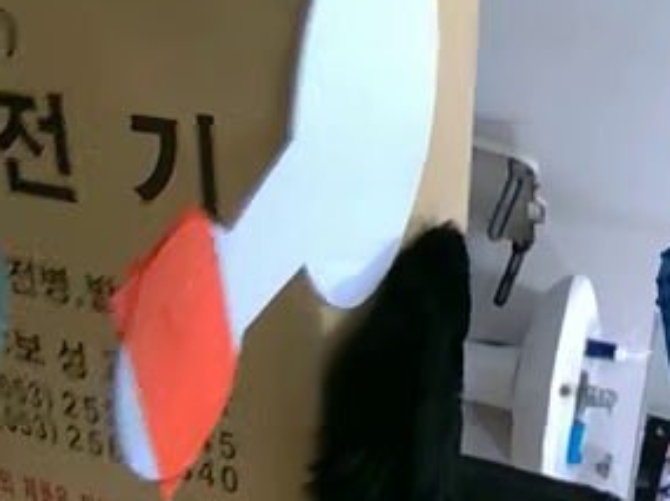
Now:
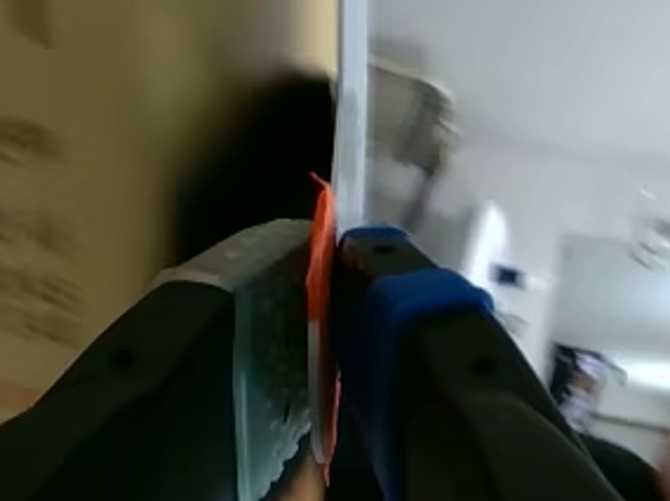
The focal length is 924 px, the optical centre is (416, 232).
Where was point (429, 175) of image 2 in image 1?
[521, 250]
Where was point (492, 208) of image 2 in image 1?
[585, 282]
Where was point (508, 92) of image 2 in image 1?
[601, 167]
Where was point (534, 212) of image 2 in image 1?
[625, 284]
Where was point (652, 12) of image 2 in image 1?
out of view
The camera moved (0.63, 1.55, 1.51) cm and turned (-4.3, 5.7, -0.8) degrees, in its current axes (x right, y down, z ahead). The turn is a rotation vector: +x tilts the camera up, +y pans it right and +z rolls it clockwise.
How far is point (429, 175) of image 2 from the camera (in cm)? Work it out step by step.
Match in image 1: (521, 250)
Lens distortion: small
With the camera's turn undone = (521, 250) rotated by (4.3, -5.7, 0.8) degrees = (429, 181)
Shift in y = 181 − 175 = 6 px, too small to triangulate
Depth ≈ 254.6 cm
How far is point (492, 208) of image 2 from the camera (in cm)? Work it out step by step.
Match in image 1: (585, 282)
Lens distortion: small
With the camera's turn undone = (585, 282) rotated by (4.3, -5.7, 0.8) degrees = (491, 214)
Shift in y = 214 − 208 = 6 px, too small to triangulate
Depth ≈ 232.9 cm
